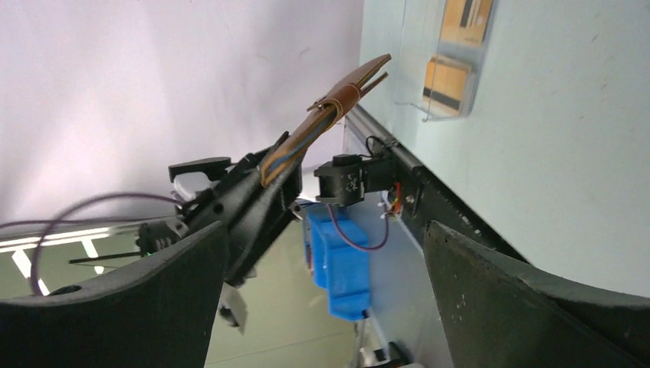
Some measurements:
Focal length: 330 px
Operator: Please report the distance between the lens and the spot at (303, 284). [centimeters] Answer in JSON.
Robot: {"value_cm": 156.9}
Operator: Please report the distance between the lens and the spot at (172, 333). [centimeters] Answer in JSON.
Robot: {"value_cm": 9.2}
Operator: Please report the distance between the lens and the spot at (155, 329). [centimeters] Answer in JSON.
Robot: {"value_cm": 8.3}
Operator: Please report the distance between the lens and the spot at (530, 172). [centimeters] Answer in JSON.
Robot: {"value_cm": 34.0}
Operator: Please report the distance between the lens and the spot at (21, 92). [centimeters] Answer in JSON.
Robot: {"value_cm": 67.0}
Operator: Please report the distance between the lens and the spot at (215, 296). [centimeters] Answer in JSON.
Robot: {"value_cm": 12.7}
